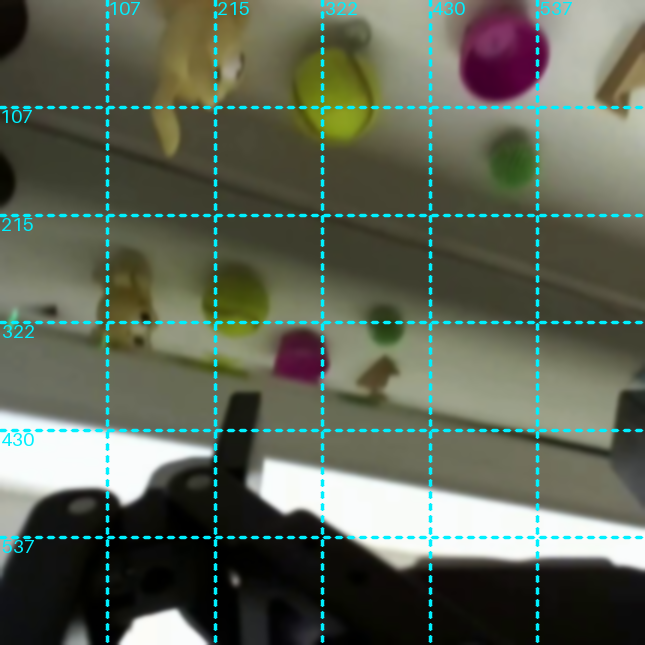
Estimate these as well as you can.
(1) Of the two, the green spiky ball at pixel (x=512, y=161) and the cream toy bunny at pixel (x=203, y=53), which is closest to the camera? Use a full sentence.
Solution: Weighing the green spiky ball at pixel (x=512, y=161) against the cream toy bunny at pixel (x=203, y=53) for camera distance, the nearer is the cream toy bunny.
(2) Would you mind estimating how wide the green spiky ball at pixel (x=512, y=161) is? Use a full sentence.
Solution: Edge to edge, the green spiky ball at pixel (x=512, y=161) spans 0.040 meters.
